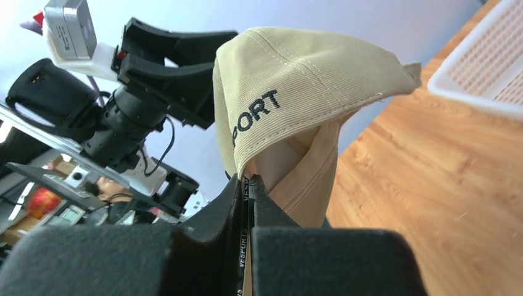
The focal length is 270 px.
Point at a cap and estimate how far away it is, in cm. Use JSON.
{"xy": [296, 77], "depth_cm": 13.2}
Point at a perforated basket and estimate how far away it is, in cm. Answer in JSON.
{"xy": [476, 78], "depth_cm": 50.1}
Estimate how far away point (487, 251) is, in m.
0.373
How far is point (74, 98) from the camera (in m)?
0.281
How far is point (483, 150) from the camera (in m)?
0.458
